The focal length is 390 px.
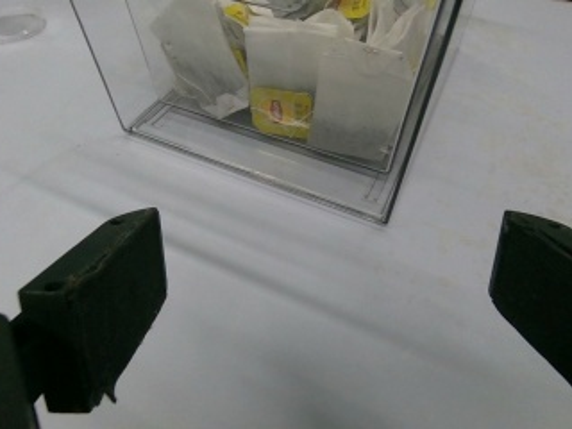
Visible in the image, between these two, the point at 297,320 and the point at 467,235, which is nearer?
the point at 297,320

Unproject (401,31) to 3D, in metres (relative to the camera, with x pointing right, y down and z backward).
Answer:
(0.047, -0.075, -0.157)

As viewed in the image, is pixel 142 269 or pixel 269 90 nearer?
pixel 142 269

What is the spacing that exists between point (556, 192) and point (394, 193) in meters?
0.089

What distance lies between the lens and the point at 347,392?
0.137 m

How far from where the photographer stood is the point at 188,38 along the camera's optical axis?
19.1cm

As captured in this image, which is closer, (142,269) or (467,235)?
(142,269)

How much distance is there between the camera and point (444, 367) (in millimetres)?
142

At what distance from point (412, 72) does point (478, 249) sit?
0.084m

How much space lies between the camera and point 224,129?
224 millimetres

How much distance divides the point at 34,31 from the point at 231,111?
0.670 feet

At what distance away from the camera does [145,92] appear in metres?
0.218

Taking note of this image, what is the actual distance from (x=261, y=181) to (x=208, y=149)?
3.9 cm

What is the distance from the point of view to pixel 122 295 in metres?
0.074

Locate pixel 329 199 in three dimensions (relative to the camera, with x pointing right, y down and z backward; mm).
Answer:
(22, -7, -191)

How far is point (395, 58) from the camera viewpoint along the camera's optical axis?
150 mm

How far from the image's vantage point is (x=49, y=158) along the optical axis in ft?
0.696

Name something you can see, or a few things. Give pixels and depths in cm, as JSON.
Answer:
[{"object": "box", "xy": [186, 108], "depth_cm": 22.3}]
